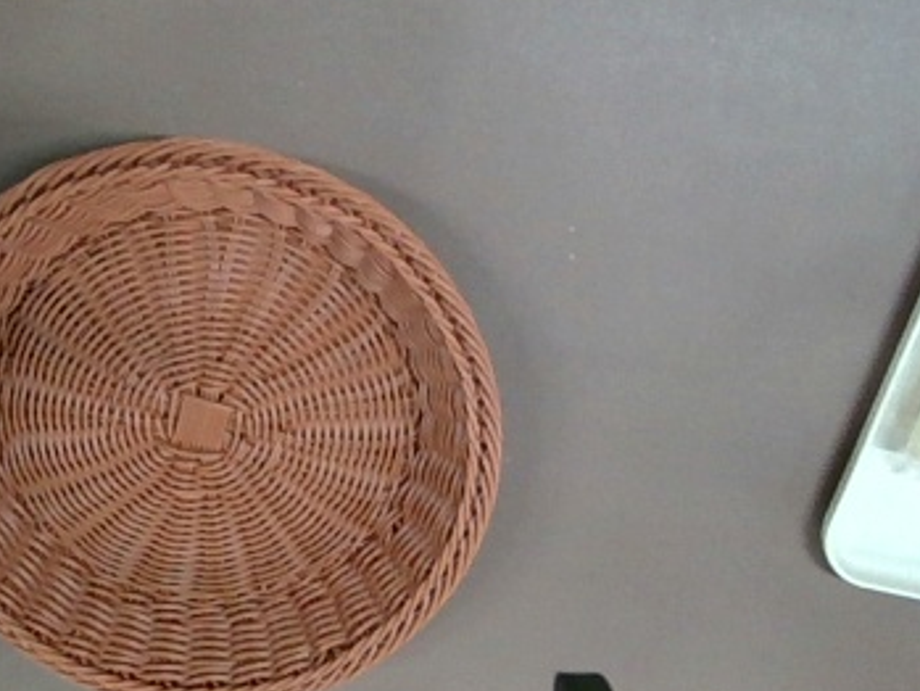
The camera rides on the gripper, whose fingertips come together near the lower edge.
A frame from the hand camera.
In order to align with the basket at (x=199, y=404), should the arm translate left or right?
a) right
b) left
b
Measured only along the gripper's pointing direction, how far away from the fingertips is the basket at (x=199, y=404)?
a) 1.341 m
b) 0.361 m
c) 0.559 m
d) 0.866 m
b
